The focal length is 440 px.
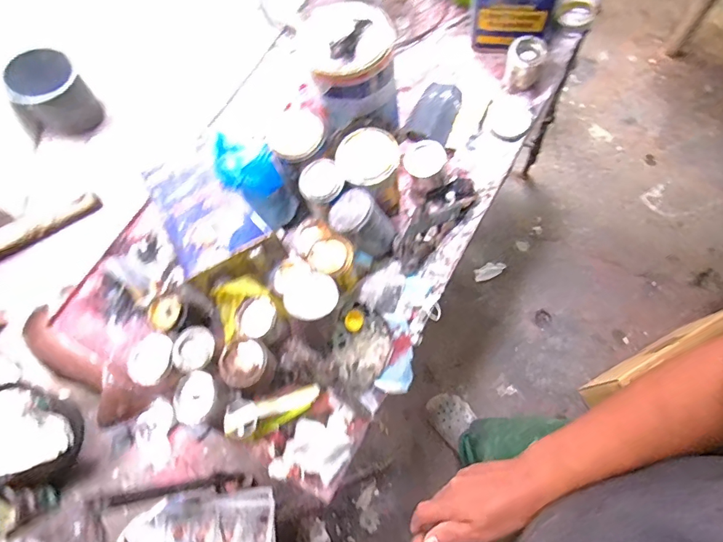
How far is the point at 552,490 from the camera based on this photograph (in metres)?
0.41

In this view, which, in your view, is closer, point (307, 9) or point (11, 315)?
point (307, 9)

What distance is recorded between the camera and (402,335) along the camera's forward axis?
2.484ft

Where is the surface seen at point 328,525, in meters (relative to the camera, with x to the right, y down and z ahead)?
(-0.098, 0.775, 1.300)

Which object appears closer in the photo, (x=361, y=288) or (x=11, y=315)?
(x=361, y=288)

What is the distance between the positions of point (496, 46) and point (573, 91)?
0.99 metres

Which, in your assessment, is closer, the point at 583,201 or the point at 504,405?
the point at 504,405

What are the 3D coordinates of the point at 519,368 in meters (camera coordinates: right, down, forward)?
(0.526, 0.323, 1.396)

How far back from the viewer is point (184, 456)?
140.2 centimetres

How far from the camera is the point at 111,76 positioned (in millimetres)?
2053

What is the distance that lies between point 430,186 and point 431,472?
0.91 meters

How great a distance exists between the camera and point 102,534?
2.258 ft

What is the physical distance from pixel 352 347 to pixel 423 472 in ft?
2.49

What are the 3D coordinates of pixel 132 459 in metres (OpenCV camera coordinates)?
(-0.714, 0.595, 1.410)

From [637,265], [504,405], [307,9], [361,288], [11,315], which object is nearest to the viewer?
[361,288]

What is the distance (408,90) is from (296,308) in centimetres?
60.5

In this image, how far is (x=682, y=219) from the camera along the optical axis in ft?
5.08

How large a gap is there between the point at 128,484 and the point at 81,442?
20.0cm

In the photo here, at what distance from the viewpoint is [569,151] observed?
5.516ft

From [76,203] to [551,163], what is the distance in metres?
1.82

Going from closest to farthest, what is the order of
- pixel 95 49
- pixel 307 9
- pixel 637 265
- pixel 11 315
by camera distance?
pixel 307 9 → pixel 637 265 → pixel 11 315 → pixel 95 49

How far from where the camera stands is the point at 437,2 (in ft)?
3.42

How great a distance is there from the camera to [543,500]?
0.41 m
